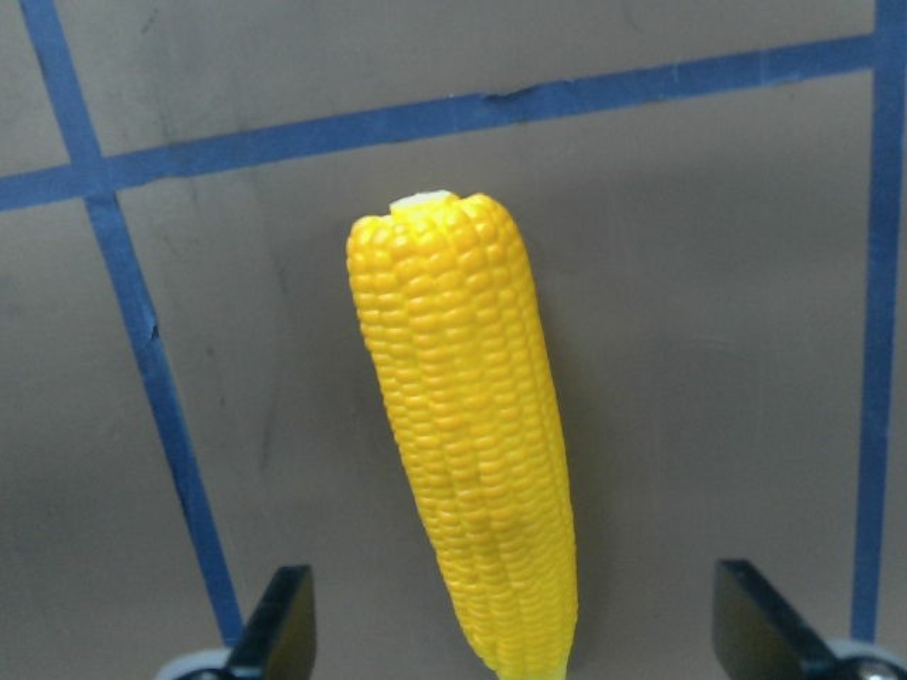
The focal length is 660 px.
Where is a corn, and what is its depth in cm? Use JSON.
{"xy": [442, 286], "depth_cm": 16.1}
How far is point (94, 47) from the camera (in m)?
0.19
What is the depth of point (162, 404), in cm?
22.2
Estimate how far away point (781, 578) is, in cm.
24.2
